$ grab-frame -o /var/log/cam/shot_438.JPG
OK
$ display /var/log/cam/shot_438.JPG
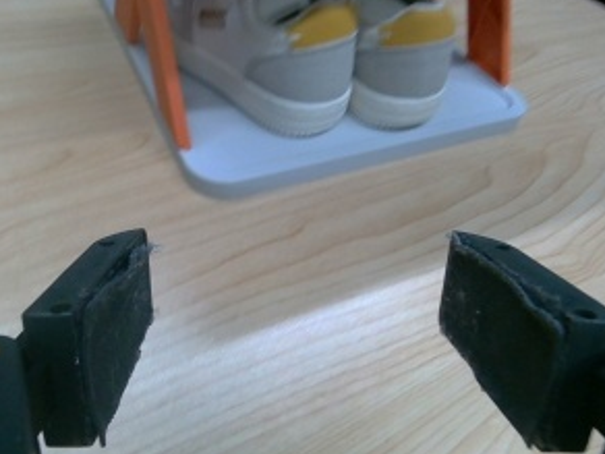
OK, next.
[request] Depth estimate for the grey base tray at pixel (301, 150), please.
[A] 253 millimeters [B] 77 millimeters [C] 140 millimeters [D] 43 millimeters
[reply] A
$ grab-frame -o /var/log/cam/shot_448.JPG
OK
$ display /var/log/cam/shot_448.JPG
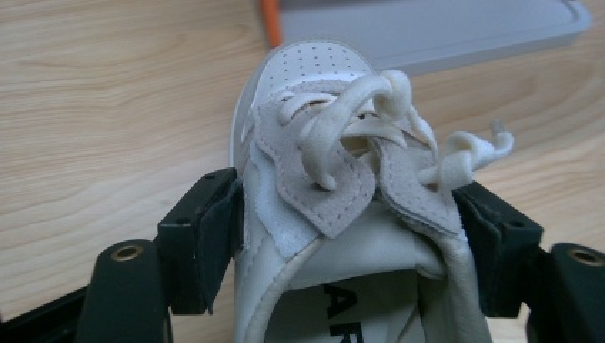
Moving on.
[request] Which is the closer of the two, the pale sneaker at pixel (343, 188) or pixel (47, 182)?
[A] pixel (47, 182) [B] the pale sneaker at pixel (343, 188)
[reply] B
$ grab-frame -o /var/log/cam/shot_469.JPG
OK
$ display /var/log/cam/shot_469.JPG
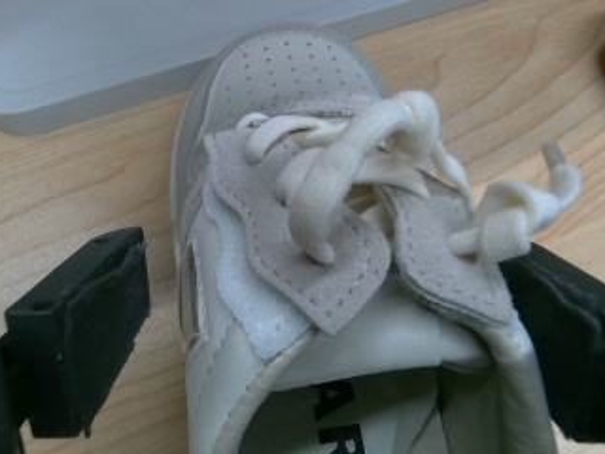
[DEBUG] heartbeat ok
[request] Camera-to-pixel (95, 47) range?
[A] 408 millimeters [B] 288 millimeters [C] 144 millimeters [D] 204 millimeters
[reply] C
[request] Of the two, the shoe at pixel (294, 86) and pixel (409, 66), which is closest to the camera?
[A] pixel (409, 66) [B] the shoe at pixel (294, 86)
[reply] B
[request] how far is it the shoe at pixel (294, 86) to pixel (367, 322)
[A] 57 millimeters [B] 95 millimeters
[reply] A
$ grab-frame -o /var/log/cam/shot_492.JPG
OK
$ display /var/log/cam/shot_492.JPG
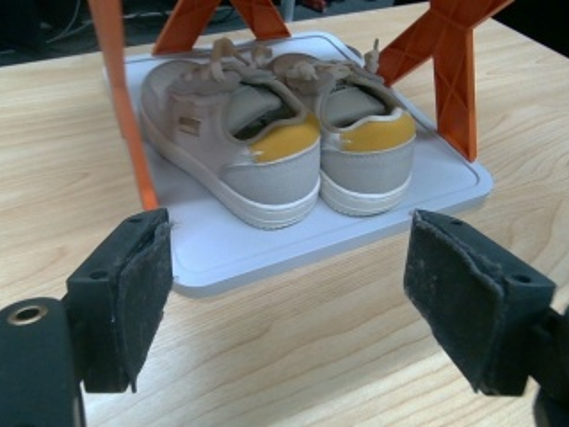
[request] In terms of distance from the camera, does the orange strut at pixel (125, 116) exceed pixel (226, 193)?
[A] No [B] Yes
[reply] A
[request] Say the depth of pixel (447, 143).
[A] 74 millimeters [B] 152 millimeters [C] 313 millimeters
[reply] C
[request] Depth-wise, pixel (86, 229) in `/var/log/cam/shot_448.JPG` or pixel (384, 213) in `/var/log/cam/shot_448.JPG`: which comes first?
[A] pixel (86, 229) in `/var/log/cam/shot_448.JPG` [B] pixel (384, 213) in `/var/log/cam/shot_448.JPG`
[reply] B
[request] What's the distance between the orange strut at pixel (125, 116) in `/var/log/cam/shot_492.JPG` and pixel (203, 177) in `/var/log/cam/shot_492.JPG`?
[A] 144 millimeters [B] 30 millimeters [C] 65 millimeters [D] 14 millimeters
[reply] C
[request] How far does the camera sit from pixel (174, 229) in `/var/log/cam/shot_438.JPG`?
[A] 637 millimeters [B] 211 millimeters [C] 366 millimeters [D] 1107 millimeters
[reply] B
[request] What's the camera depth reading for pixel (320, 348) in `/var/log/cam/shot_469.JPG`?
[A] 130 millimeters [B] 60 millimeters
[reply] B
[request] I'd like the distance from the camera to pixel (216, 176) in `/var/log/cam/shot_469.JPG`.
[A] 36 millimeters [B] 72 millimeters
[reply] B
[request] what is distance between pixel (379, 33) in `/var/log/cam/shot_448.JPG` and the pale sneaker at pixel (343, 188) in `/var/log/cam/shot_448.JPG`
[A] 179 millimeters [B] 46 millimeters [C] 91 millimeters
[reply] A
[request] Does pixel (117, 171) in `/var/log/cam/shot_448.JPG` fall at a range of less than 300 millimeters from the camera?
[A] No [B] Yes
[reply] B
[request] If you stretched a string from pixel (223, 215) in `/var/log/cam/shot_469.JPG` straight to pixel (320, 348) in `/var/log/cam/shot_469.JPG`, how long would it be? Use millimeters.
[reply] 27 millimeters
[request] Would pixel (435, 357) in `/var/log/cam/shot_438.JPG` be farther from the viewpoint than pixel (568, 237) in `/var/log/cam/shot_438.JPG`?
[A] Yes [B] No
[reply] B
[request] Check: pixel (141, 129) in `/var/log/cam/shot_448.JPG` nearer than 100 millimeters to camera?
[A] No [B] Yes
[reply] A
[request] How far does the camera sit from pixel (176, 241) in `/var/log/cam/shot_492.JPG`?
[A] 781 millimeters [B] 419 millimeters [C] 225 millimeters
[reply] C
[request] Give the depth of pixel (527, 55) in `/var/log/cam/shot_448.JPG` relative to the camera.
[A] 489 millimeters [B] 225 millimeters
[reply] B
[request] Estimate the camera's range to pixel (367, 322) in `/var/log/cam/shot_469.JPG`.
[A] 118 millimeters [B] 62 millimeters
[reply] B
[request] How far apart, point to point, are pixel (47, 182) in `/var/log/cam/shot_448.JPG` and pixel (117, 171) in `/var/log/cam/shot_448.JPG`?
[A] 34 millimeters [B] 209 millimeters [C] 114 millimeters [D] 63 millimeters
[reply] A
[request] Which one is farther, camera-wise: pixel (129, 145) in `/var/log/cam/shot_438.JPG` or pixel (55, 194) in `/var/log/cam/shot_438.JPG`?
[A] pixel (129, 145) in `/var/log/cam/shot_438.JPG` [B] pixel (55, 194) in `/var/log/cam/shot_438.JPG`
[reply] A
